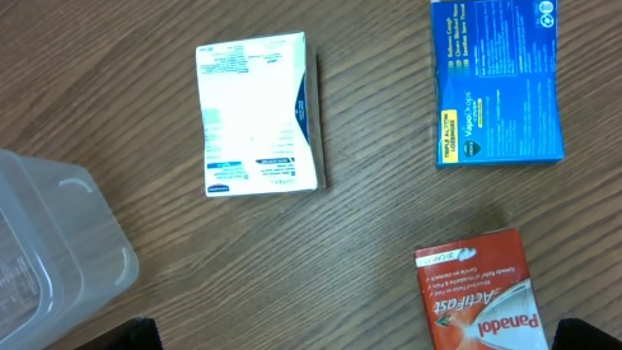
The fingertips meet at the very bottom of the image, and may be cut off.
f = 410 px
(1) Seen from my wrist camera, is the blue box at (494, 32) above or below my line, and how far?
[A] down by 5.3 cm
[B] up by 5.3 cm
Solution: B
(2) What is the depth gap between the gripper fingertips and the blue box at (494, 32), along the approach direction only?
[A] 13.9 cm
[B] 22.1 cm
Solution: B
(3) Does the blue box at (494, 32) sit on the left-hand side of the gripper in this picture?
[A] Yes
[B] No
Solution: B
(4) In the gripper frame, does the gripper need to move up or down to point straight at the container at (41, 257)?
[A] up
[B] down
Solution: B
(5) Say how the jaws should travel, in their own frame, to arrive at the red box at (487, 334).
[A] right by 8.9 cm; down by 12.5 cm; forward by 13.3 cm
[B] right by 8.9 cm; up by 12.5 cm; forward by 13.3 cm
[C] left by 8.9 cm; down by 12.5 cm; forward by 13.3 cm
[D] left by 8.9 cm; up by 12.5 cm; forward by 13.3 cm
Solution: A
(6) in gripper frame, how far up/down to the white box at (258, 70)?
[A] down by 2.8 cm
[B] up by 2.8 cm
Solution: B
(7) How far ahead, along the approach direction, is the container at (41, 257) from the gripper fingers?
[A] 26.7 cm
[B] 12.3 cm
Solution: B
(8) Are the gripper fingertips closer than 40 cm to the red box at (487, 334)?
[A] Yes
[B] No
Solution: A
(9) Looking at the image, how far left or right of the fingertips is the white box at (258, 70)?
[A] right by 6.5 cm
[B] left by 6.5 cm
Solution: B
